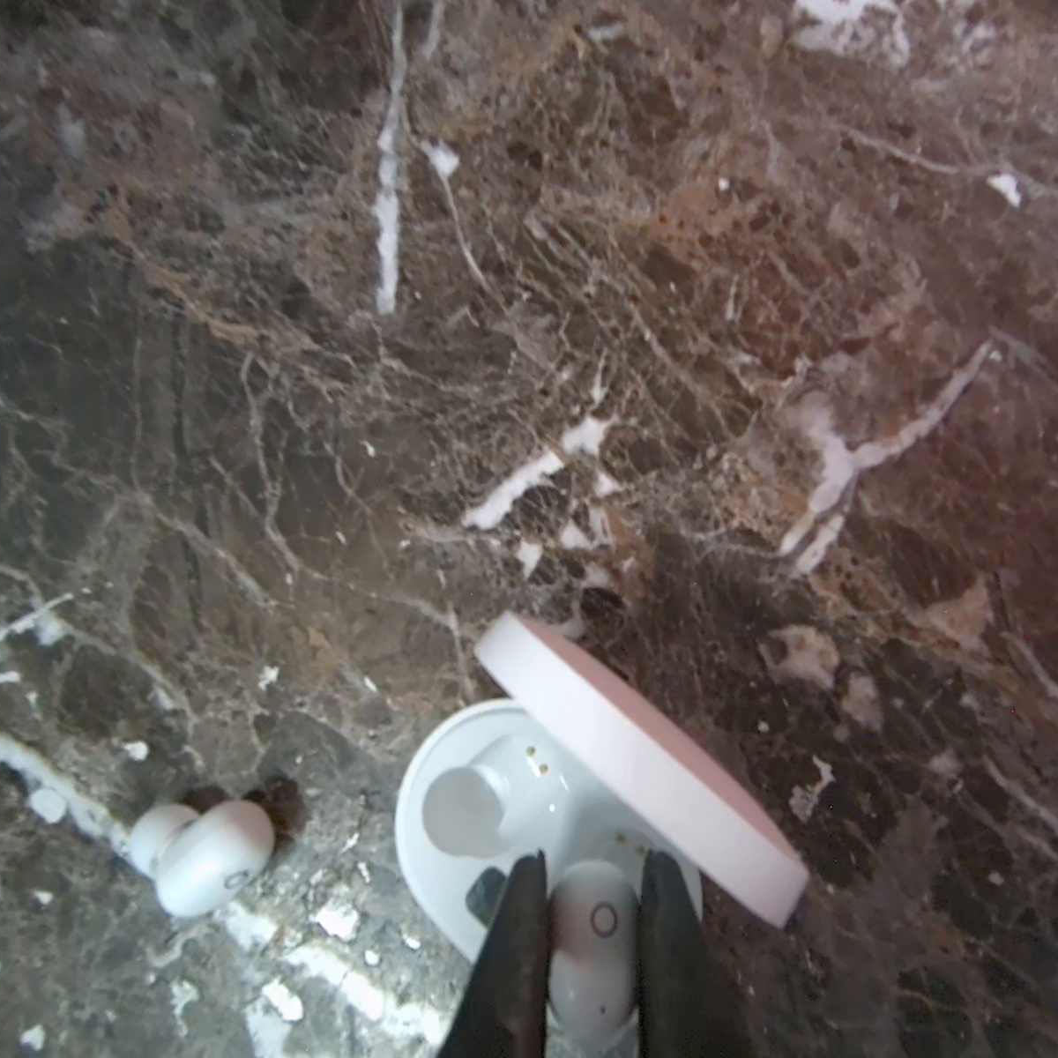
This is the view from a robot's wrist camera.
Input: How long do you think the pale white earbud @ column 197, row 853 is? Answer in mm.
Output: 27 mm
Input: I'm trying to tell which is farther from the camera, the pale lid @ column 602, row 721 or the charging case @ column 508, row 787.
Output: the charging case
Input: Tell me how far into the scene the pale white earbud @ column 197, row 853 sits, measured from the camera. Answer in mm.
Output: 112 mm
